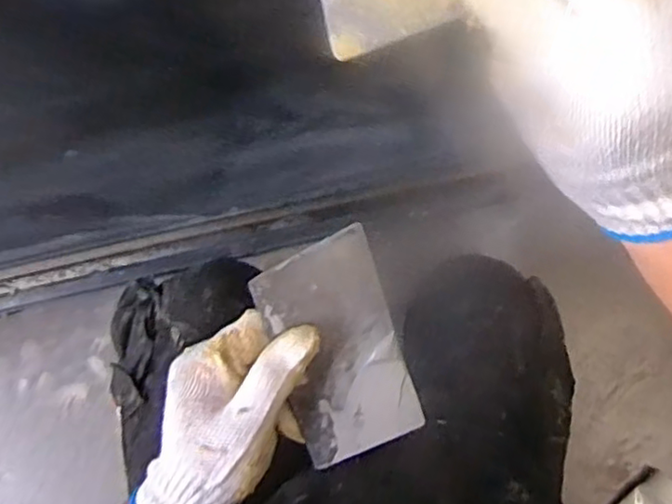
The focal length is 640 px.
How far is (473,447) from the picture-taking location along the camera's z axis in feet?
2.07

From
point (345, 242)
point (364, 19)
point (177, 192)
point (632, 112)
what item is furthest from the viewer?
point (177, 192)

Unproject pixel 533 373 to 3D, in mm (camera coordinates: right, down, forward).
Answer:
(215, 130, 685)

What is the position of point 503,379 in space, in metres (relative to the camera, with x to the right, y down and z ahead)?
(0.179, 0.134, 0.677)

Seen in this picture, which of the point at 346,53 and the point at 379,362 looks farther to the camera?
the point at 379,362

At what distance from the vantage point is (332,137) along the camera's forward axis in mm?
492

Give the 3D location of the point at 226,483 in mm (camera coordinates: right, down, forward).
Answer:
(-61, 133, 400)

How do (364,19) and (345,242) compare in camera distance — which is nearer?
(364,19)

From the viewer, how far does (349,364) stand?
41.3cm

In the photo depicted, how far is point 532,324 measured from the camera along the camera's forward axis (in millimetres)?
723

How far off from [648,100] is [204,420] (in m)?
0.31

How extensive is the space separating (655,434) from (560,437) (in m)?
0.28

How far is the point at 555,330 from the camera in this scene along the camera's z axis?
732 millimetres

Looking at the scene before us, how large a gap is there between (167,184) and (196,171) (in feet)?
0.12

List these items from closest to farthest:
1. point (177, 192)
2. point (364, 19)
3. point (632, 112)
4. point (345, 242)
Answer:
point (632, 112) < point (364, 19) < point (345, 242) < point (177, 192)

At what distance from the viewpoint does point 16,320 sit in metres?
1.14

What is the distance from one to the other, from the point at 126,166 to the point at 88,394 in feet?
2.25

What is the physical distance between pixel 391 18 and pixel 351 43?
0.66 inches

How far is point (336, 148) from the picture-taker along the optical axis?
20.33 inches

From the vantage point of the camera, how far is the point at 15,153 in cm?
43.1

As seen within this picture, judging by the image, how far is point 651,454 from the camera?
2.815 feet

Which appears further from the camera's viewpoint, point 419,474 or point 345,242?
point 419,474

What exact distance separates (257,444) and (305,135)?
216 millimetres
